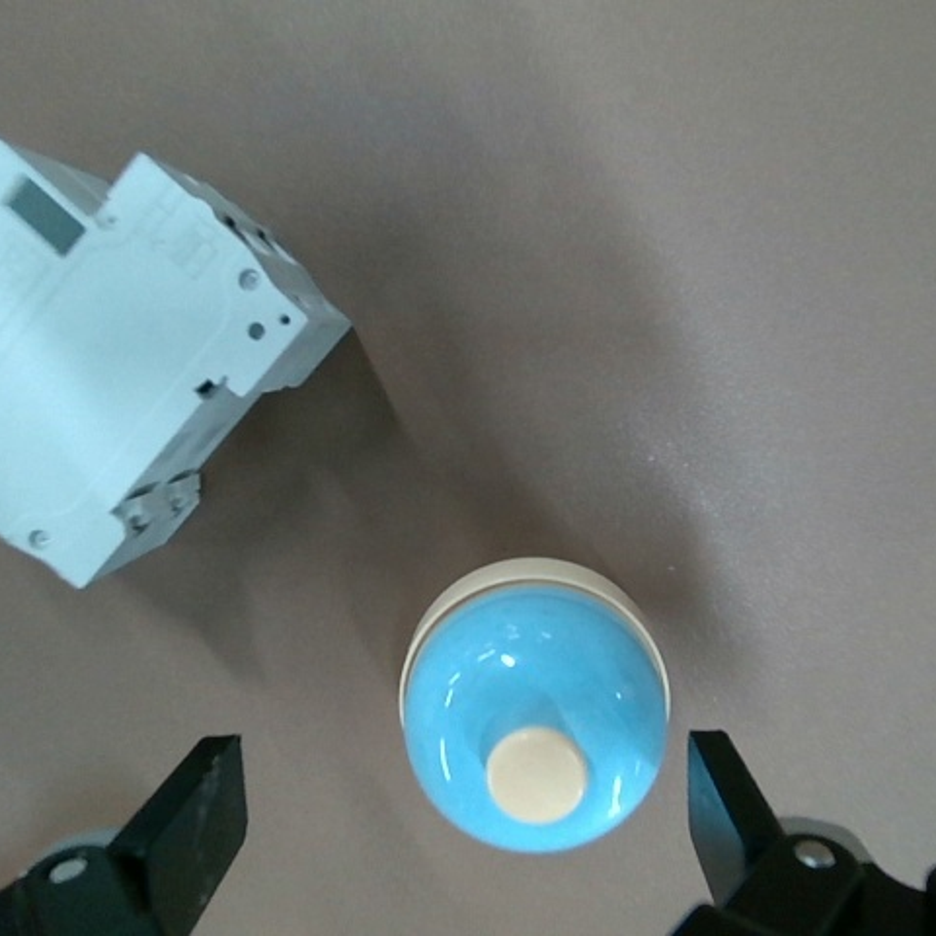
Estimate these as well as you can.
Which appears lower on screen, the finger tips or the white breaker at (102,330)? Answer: the finger tips
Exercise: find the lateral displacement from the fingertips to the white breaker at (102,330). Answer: 2.6in to the left
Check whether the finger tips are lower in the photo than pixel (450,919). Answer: no
